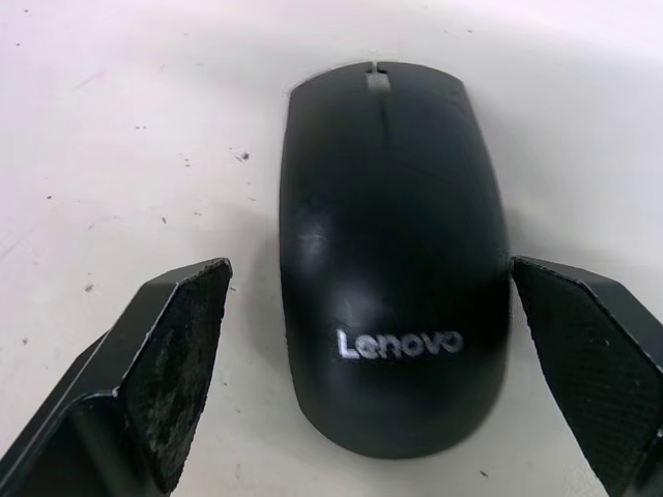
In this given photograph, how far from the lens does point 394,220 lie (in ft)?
0.313

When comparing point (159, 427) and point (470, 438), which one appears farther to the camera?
point (470, 438)

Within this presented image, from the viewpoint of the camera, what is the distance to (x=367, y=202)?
0.324ft

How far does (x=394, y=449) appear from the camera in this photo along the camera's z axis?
88 mm

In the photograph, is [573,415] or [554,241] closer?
[573,415]

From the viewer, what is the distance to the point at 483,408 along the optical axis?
0.310 ft

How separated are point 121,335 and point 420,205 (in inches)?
2.70

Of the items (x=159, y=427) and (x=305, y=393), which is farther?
(x=305, y=393)

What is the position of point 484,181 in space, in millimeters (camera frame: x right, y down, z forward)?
(42, -17, 109)

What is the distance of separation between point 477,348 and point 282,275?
0.047m

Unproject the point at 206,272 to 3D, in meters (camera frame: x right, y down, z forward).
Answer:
(-0.027, 0.006, 0.087)

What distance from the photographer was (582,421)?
2.82 inches

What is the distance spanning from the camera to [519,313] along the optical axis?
0.362 feet

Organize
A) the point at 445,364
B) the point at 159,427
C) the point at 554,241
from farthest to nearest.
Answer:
the point at 554,241
the point at 445,364
the point at 159,427

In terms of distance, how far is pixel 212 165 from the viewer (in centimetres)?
12.8

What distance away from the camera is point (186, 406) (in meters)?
0.072

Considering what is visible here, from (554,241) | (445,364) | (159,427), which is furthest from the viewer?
(554,241)

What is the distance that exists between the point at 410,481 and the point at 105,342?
0.245ft

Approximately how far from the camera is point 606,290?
0.231 feet

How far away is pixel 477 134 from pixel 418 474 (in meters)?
0.094

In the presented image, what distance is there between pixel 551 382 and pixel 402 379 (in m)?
0.030

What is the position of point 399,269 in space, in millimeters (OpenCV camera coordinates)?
(15, 6, 91)
